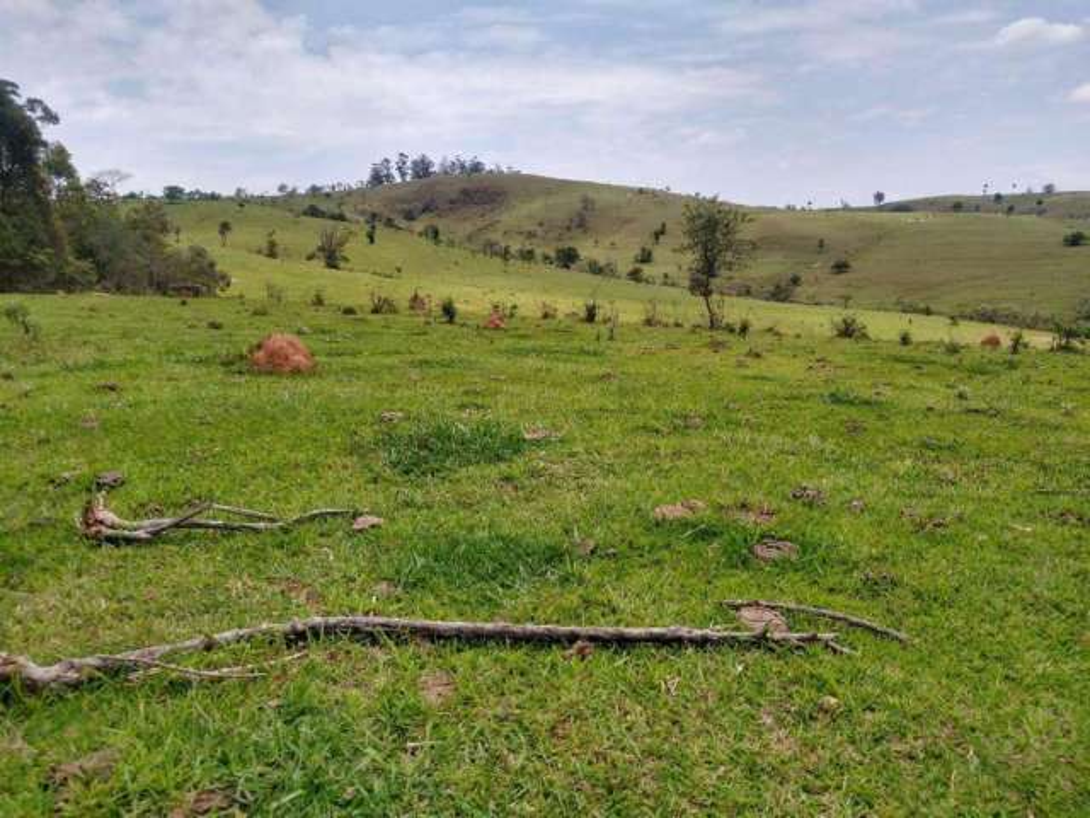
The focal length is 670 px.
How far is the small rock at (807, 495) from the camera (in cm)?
757.8
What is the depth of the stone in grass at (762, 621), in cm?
504.7
